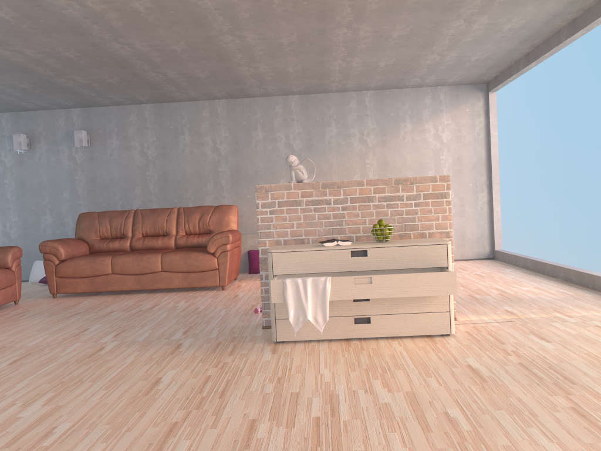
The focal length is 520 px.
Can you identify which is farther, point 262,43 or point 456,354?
point 262,43

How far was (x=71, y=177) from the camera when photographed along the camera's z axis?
7.54 metres

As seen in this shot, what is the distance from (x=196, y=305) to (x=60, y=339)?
136 centimetres

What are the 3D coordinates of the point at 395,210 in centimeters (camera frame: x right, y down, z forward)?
(69, -11, 377)

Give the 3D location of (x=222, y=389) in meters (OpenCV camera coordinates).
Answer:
(-0.39, 0.81, 2.58)

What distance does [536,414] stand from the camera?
2093 mm

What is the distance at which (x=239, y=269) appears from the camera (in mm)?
6611

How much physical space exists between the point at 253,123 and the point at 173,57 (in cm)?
221

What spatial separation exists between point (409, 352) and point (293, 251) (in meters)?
0.94

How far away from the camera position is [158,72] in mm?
5840

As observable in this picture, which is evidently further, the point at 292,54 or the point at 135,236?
the point at 135,236

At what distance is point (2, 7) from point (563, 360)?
14.5 ft

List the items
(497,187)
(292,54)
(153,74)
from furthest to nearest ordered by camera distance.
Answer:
(497,187), (153,74), (292,54)

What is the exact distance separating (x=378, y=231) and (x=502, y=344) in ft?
3.38

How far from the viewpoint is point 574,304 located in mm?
4113

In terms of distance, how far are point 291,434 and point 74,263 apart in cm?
453

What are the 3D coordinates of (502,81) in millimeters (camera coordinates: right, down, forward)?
(2589, -1850, 6683)

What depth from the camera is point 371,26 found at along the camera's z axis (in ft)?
15.4

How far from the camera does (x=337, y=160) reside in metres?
7.40

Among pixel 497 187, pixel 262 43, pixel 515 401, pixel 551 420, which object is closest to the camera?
pixel 551 420

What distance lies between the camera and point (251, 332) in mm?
3754

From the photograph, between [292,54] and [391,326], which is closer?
[391,326]

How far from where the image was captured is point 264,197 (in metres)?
3.80
